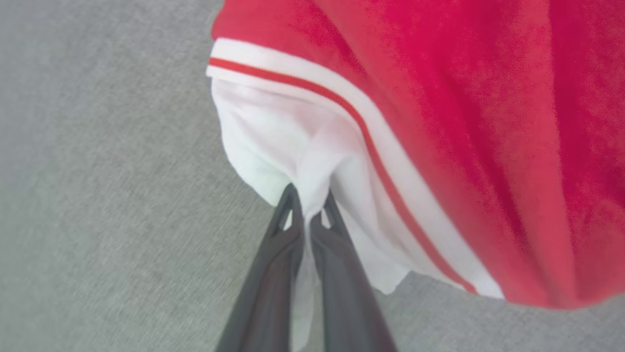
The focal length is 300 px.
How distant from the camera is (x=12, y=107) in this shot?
18.0 cm

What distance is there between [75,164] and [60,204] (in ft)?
0.086

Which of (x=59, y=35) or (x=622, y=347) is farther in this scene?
(x=59, y=35)

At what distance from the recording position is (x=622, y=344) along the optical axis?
13.4 cm

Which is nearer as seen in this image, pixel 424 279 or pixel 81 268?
pixel 424 279

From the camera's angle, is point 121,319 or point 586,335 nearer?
point 586,335

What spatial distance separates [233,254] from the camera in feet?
0.495

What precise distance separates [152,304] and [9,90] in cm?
16.4

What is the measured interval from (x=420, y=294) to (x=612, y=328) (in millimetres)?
98

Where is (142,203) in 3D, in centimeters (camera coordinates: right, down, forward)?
(-9.0, 1.5, 15.9)

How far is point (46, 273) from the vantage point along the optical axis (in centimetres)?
17.5

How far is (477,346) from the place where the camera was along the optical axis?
0.139 m

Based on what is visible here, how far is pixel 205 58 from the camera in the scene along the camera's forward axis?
0.149 meters

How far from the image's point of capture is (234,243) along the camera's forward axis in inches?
5.92

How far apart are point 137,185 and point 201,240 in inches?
1.83

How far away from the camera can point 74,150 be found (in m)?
0.168

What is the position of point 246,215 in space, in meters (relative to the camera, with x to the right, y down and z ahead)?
(-0.033, 0.019, 0.148)
